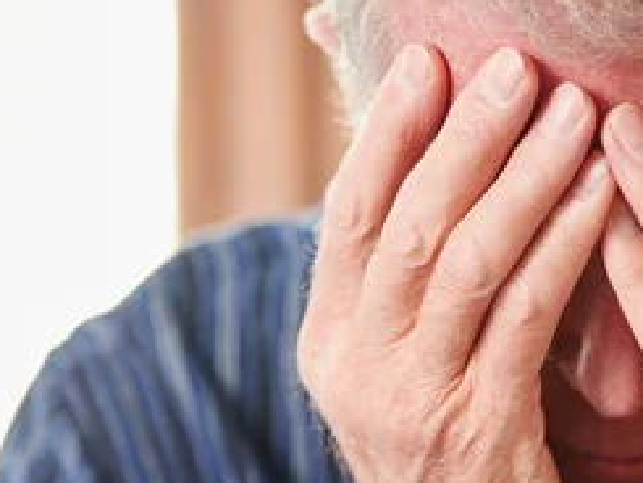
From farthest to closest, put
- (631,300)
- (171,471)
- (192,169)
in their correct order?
(192,169), (171,471), (631,300)

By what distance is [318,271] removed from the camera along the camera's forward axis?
32.5 inches

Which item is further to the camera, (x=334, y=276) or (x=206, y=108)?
(x=206, y=108)

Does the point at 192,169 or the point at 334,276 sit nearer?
the point at 334,276

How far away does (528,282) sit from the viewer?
742mm

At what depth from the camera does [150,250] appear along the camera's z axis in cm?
235

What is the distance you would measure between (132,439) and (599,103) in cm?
44

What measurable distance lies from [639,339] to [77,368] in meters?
0.45

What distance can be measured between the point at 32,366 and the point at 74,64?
482 mm

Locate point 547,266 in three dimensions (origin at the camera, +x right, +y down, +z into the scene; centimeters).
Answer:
(11, 1, 74)

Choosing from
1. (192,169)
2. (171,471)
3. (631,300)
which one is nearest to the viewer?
(631,300)

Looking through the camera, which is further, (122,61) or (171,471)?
(122,61)

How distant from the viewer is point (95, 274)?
237cm

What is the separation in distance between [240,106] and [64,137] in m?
0.29

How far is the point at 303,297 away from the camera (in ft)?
3.49

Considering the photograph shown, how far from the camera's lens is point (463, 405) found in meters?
0.78

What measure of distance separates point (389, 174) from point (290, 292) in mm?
321

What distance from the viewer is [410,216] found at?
2.46 ft

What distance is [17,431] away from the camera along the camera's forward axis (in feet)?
3.45

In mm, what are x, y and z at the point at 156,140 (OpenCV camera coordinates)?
(-259, -159, 2351)

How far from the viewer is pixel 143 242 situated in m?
2.35

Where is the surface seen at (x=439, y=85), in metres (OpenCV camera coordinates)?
(0.06, -0.08, 0.75)

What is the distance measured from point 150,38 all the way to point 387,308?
5.34 ft
